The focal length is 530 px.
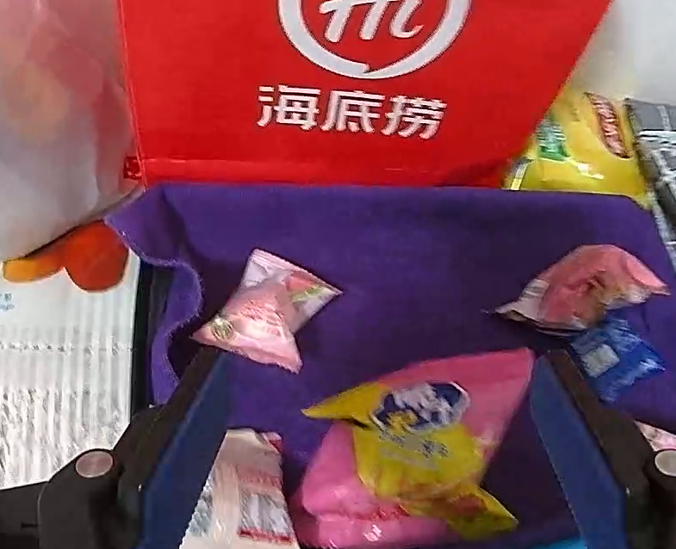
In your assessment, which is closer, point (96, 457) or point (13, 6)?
point (96, 457)

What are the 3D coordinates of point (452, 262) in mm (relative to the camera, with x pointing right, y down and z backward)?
(70, -7, -320)

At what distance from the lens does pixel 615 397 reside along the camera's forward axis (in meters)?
0.28

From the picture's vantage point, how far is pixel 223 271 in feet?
0.96

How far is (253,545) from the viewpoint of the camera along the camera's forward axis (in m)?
0.19

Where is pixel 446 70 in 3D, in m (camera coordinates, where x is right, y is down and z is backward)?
(0.052, -0.099, -0.240)

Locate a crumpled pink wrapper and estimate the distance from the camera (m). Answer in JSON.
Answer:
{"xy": [582, 287], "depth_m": 0.269}

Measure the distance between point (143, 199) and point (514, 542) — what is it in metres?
0.25

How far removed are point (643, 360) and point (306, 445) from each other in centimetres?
20.6

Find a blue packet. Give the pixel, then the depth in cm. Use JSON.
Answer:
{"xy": [617, 356], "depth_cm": 28.2}

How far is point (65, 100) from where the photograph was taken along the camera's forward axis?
0.24m

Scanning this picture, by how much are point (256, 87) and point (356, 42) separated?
5.4 cm

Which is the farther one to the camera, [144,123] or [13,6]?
[144,123]

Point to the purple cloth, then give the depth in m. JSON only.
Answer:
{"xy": [410, 244], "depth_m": 0.319}

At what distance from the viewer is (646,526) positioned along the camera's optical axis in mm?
63

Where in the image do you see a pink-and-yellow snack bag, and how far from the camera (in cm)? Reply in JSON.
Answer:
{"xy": [410, 459], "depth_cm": 19.1}

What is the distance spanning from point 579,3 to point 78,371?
1.015ft

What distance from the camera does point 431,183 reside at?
30.9cm

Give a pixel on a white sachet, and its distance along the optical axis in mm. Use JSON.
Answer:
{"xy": [246, 502], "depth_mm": 198}

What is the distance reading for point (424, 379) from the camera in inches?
8.72

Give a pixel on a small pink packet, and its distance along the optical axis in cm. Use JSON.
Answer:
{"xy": [268, 309], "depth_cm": 25.3}

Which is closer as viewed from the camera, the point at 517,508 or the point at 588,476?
the point at 588,476

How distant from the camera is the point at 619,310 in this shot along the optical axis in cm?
30.8
